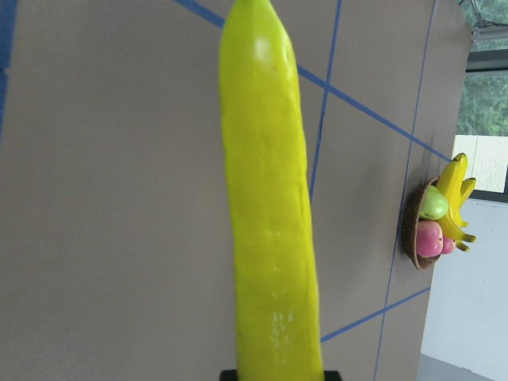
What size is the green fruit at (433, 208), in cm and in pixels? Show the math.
True size ≈ 6.5 cm
Edges: (430, 219), (439, 192)
Size in pixels = √((439 − 430)² + (219 − 192)²) = 28 px
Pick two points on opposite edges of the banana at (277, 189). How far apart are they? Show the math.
True size ≈ 3.2 cm
Edges: (228, 193), (307, 188)
Size in pixels = √((307 − 228)² + (193 − 188)²) = 79 px
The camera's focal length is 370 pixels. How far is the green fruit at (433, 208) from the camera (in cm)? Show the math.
Distance = focal length × true size / size in pixels = 370 × 6.5 / 28 = 85.9 cm
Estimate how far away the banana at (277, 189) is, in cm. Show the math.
Distance = focal length × true size / size in pixels = 370 × 3.2 / 79 = 15.0 cm
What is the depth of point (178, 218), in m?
0.357
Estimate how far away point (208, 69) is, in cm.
36.0
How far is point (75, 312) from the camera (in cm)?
29.0
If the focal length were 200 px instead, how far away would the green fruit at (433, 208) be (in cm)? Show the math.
Distance = focal length × true size / size in pixels = 200 × 6.5 / 28 = 46.4 cm
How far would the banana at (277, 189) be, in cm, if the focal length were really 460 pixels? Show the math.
Distance = focal length × true size / size in pixels = 460 × 3.2 / 79 = 18.6 cm
